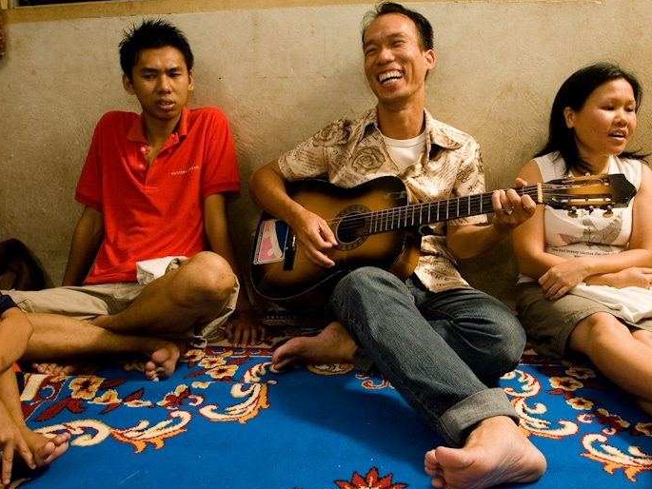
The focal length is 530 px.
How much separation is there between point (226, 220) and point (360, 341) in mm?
864

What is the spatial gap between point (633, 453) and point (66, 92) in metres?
2.43

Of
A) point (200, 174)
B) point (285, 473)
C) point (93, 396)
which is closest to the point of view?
point (285, 473)

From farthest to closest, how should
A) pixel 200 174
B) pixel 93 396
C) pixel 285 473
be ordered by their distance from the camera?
1. pixel 200 174
2. pixel 93 396
3. pixel 285 473

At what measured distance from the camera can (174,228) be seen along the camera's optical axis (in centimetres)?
203

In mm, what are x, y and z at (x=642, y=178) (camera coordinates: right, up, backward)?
(1117, 233, -1874)

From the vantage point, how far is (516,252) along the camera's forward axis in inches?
72.8

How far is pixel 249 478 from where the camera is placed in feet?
3.77

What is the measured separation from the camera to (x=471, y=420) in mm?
1152

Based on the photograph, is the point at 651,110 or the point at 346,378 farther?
the point at 651,110

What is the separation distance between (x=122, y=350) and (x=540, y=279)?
1394mm

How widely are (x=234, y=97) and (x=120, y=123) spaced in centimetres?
47

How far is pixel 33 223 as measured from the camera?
2462mm

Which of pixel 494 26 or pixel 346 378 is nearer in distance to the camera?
pixel 346 378

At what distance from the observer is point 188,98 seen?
230cm

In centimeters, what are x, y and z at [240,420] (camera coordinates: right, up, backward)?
(-23, -46, -140)

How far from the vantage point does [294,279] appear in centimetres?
178

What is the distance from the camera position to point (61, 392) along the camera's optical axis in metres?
1.57

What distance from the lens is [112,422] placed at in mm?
1393

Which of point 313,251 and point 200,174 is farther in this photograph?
point 200,174

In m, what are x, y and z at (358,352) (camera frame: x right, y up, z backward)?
(0.10, -0.33, -1.62)

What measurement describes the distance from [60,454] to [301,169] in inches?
47.6

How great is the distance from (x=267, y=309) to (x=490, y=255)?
3.23 feet
